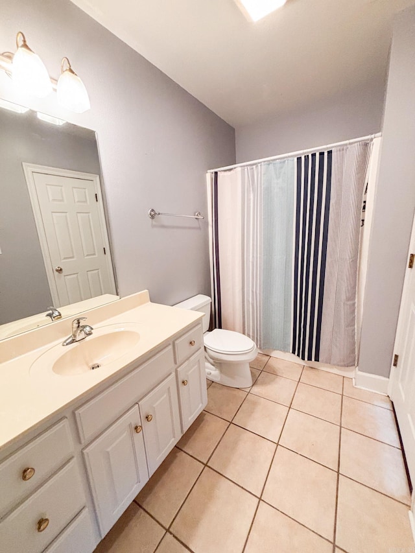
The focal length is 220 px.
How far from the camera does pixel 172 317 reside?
4.09 ft

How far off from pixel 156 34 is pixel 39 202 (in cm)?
118

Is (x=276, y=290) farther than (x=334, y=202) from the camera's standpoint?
Yes

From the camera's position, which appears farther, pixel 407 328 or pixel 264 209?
pixel 264 209

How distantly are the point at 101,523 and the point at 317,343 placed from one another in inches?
65.6

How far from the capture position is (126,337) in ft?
3.71

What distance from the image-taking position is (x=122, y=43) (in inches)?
49.9

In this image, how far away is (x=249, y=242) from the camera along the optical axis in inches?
77.5

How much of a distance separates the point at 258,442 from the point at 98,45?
2.39m

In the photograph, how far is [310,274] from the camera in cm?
170

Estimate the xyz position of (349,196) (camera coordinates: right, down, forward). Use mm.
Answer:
(973, -552, 1484)

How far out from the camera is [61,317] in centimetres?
109

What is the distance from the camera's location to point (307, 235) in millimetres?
1669

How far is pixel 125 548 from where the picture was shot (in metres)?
0.88

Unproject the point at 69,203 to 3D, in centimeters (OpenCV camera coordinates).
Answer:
(-71, -37, 111)

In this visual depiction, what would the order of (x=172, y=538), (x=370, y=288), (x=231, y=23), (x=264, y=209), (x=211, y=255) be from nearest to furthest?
(x=172, y=538)
(x=231, y=23)
(x=370, y=288)
(x=264, y=209)
(x=211, y=255)

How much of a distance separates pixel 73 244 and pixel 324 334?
1.86 m

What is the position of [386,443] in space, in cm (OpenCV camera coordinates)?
(101, 95, 122)

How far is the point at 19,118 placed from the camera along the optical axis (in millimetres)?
941

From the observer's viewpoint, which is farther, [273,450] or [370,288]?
[370,288]

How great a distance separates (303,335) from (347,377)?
0.46 m

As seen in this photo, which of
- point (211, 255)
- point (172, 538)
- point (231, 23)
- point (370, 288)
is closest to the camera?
point (172, 538)

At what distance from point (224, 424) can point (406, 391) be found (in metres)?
1.08
